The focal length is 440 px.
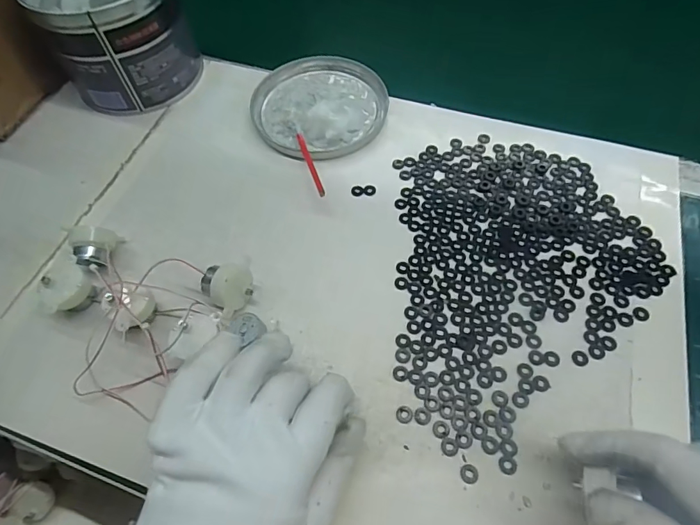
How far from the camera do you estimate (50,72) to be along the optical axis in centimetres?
43.1

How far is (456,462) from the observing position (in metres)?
0.27

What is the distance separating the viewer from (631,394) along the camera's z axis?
0.939 ft

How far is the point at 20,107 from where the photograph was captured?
41.6 centimetres

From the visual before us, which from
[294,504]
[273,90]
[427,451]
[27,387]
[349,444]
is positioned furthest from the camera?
[273,90]

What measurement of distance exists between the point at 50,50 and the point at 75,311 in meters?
0.28

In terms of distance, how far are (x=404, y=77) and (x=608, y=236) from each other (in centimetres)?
78.5

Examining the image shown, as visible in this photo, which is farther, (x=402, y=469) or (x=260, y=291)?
(x=260, y=291)

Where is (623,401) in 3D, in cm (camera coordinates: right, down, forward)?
(17.8, 9.0, 28.4)

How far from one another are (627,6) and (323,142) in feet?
2.57

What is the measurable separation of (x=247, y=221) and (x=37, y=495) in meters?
0.30

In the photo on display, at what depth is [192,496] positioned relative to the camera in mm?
201

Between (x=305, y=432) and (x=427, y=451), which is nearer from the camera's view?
(x=305, y=432)

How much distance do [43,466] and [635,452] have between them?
0.46 m

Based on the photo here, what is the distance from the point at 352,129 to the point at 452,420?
26.8 centimetres

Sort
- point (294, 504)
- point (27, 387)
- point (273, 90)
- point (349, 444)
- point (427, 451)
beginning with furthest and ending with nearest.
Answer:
1. point (273, 90)
2. point (27, 387)
3. point (427, 451)
4. point (349, 444)
5. point (294, 504)

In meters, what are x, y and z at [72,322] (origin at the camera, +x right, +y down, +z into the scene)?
(-0.206, 0.044, 0.325)

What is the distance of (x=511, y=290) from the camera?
1.066 ft

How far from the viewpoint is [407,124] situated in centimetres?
41.4

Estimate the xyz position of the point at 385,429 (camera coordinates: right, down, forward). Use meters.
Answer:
(0.023, 0.107, 0.280)

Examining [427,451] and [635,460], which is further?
[427,451]

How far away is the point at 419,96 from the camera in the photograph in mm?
1039

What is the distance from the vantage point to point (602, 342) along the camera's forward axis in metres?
0.30
